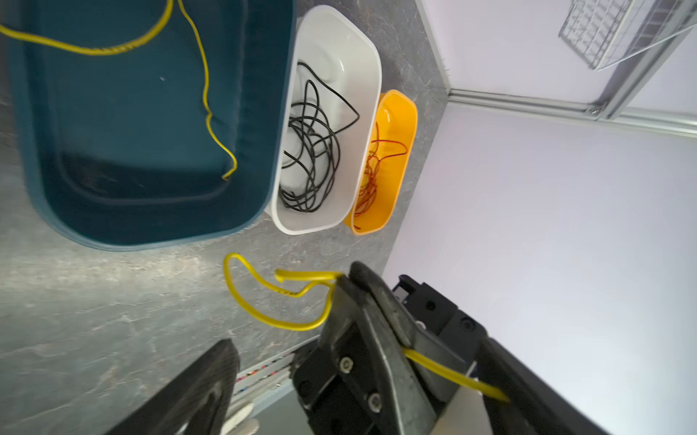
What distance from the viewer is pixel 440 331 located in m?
0.143

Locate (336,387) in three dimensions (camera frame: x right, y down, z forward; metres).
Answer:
(-0.009, 0.087, 0.132)

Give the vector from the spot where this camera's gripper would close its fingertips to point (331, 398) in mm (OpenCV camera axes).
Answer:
(-11, 42, 37)

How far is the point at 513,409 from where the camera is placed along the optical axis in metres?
0.078

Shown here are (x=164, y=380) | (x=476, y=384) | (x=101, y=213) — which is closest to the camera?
(x=476, y=384)

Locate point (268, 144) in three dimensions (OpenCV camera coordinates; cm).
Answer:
(-8.8, -6.9, 25.8)

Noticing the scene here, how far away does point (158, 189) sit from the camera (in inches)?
9.40

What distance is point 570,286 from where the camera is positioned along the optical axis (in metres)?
0.643

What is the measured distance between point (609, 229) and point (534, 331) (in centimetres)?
30.9

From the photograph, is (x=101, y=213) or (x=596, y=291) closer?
(x=101, y=213)

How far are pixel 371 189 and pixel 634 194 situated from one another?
63.9 centimetres

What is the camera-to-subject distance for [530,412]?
67mm

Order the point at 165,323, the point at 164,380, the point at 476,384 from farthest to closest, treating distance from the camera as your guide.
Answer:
the point at 164,380, the point at 165,323, the point at 476,384

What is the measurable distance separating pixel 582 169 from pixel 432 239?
423 mm

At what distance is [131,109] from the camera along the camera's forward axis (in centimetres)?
20.5

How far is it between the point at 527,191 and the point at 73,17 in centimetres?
87.4

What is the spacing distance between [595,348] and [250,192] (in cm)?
86.4

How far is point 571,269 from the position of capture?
2.110 feet

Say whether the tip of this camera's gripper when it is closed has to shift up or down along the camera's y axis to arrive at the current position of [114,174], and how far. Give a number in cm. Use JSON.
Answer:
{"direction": "up", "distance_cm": 8.2}

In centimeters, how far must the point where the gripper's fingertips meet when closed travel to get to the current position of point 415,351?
2.6

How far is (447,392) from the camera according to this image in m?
0.113

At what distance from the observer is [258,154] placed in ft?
0.876

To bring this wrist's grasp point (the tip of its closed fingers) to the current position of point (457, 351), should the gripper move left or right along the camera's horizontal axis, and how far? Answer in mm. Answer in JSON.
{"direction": "right", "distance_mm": 57}

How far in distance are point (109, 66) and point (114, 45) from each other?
1.6cm

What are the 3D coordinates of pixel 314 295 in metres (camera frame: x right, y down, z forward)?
(-0.084, 0.167, 0.537)

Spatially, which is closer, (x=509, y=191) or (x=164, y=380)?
(x=164, y=380)

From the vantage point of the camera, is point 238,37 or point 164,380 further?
point 164,380
